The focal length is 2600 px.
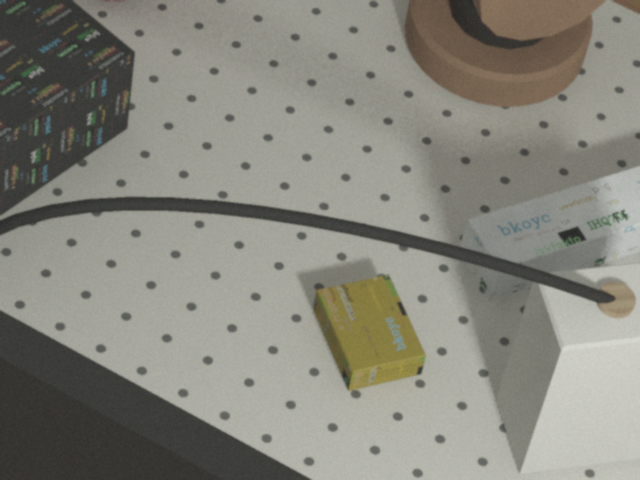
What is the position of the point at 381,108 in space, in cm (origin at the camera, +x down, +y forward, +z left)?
(-9.5, 187.3, -4.4)

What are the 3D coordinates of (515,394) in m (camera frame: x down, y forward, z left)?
(0.100, 1.682, -0.126)

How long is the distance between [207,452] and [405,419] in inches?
26.76

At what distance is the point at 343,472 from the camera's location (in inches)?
66.00

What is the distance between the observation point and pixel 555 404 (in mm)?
1631

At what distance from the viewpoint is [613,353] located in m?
1.60

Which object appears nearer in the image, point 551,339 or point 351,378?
point 551,339

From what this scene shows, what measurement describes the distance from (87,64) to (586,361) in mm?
405

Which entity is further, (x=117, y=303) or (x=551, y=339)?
(x=117, y=303)

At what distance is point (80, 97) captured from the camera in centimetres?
174.9

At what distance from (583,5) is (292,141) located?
22.6 cm

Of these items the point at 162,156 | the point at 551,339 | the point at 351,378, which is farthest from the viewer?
the point at 162,156

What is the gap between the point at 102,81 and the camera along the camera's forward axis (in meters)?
1.76

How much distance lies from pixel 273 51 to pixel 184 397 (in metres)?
0.32

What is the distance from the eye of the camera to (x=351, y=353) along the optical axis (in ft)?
5.60

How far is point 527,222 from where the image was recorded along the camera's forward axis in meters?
1.78

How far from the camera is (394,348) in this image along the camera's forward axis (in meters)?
1.71
